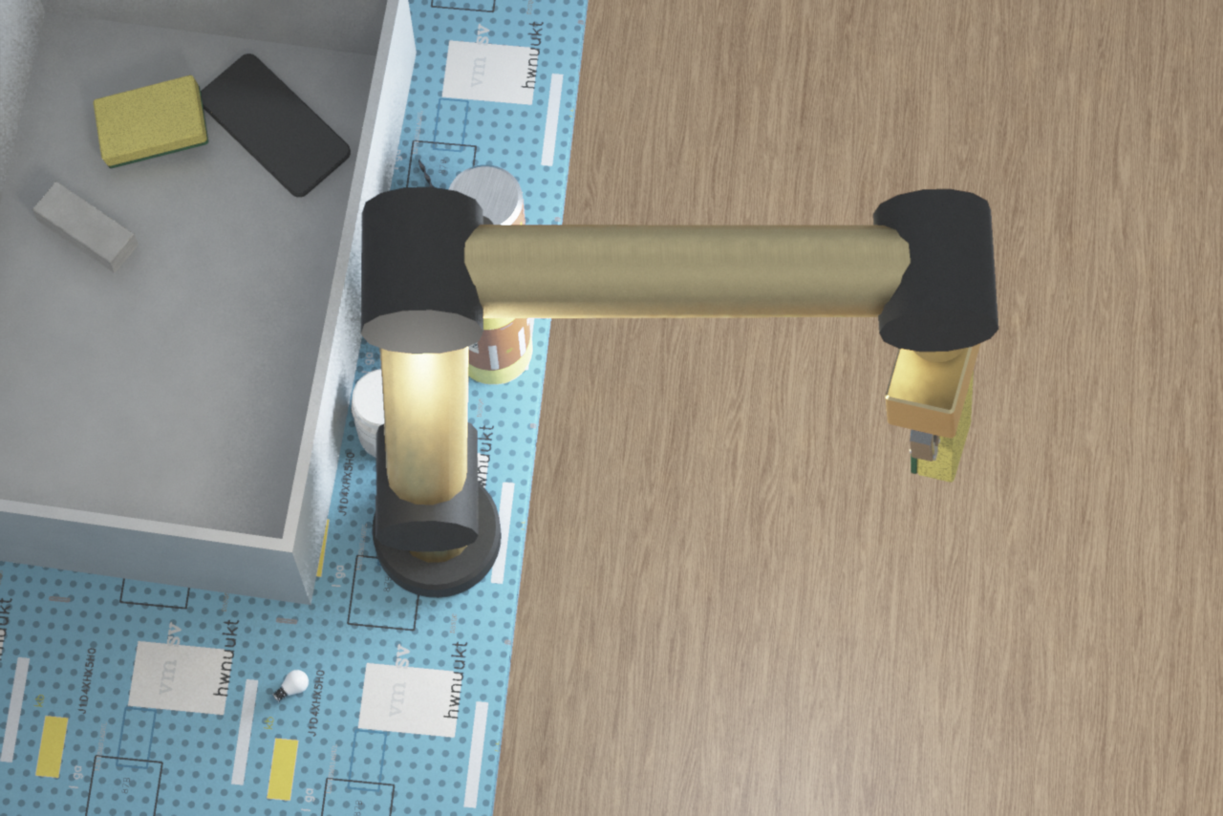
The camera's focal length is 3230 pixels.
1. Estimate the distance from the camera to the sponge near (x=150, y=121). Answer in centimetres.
Its depth is about 327 cm.
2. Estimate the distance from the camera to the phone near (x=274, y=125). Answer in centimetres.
Its depth is about 330 cm.
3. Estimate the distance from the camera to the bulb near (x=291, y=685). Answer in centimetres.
Its depth is about 309 cm.
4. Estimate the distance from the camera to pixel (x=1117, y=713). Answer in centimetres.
Its depth is about 401 cm.
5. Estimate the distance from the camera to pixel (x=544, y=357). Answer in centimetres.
Its depth is about 322 cm.
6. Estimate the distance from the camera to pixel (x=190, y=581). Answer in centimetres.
Its depth is about 312 cm.
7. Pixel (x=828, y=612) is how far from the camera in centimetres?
The depth is 406 cm.
